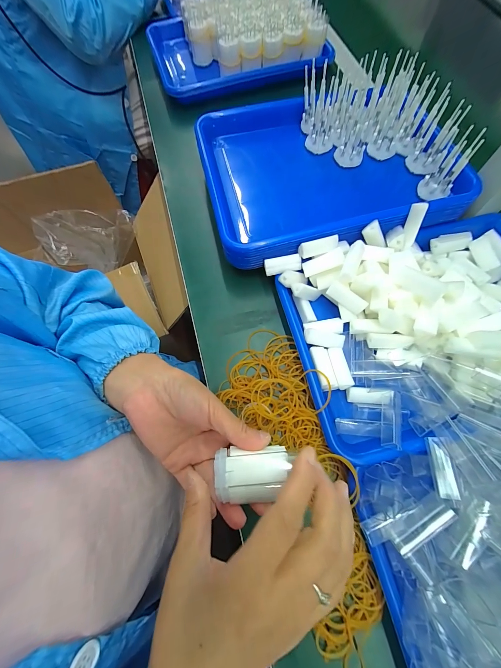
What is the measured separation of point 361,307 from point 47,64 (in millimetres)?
989

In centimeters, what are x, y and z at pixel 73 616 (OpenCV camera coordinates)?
(-11.2, 17.9, 16.6)

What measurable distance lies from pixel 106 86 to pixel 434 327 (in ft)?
3.280

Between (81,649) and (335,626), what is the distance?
7.94 inches

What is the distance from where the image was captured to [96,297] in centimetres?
31.3

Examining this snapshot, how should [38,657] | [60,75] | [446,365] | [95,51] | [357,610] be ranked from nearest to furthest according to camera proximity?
1. [38,657]
2. [357,610]
3. [446,365]
4. [95,51]
5. [60,75]

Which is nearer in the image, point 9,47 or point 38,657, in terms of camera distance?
point 38,657

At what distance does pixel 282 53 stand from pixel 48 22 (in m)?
0.547

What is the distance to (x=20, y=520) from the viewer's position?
158mm

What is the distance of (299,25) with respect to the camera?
47.1 centimetres

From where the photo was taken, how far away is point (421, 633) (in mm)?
215

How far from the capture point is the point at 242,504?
198mm

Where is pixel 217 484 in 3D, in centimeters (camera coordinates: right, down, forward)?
(-2.4, 11.0, 19.2)

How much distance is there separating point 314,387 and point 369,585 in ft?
0.600

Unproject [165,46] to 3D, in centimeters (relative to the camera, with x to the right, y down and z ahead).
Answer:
(-19.0, -63.7, 58.4)

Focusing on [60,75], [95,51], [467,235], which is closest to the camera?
[467,235]

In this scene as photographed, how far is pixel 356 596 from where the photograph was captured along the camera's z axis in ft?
0.786

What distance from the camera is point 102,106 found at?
0.760 metres

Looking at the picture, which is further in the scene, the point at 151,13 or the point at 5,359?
the point at 151,13

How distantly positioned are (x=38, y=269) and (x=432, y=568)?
0.451m

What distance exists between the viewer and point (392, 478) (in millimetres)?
264

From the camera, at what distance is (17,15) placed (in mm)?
597

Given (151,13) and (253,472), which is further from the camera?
(151,13)
